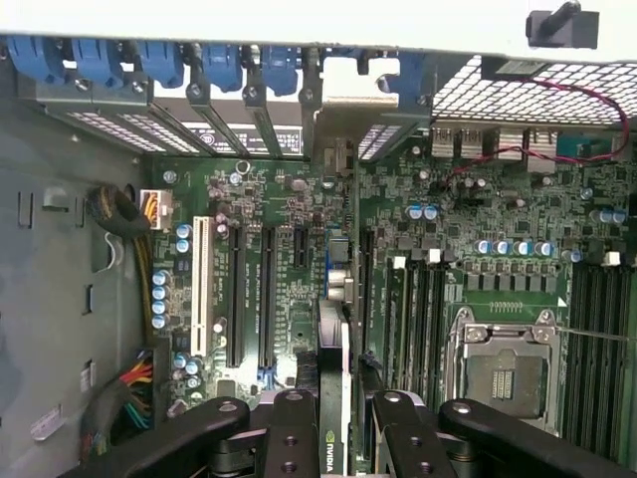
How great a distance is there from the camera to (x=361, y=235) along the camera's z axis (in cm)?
24.4

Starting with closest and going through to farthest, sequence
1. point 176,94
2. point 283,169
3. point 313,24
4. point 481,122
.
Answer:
point 313,24
point 176,94
point 481,122
point 283,169

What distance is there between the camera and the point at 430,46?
10.0cm

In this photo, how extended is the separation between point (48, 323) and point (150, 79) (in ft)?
0.36

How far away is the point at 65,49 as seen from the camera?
0.439 ft

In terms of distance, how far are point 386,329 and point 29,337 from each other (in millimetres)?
189

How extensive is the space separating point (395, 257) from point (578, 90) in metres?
0.12

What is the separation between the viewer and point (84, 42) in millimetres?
124

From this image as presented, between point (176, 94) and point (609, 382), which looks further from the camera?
point (609, 382)

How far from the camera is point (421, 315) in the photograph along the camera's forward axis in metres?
0.25

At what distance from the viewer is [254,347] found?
252mm

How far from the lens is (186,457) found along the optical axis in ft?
0.28

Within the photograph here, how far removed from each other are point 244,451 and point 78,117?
145 millimetres

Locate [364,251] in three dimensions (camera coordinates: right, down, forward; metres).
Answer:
(0.030, 0.005, 0.246)

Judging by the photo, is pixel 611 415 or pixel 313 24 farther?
pixel 611 415

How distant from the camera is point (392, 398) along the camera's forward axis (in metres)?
0.11

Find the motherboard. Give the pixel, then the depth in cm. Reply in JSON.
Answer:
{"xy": [477, 270], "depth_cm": 25.5}

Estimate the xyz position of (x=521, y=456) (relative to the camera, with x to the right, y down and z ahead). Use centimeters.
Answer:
(4.3, 4.5, 8.3)
